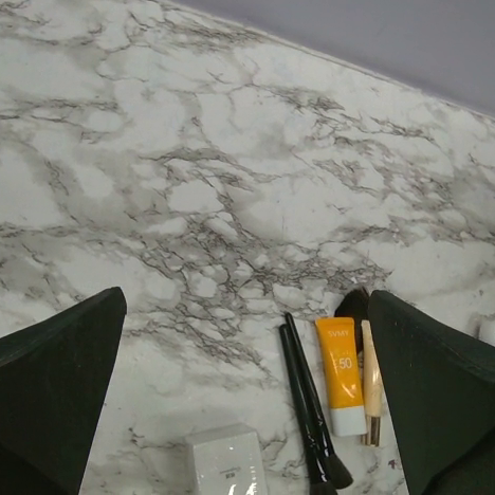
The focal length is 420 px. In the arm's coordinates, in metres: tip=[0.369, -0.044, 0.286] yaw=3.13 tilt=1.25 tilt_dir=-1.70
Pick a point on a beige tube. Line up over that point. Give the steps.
Beige tube: at (372, 384)
Going straight down, the gripper lands at: (164, 360)
Gap right in the picture ≈ 0.212 m
Gap up in the picture ≈ -0.022 m
Picture right, in the arm's axes = (cos(yaw), sin(yaw)) = (cos(3.13), sin(3.13)) = (-1.000, 0.012)
Picture up, in the arm's axes = (-sin(yaw), cos(yaw)) = (-0.012, -1.000)
Move = gap right * picture right + gap up * picture up = 0.212 * (-1.000, 0.012) + (-0.022) * (-0.012, -1.000) = (-0.212, 0.025) m
Target = tip + move = (0.369, -0.044) + (-0.212, 0.025) = (0.157, -0.019) m
Distance to move = sqrt((-0.212)^2 + 0.025^2) = 0.213 m
Lined up already (within 0.02 m)? 0.213 >= 0.02, so no
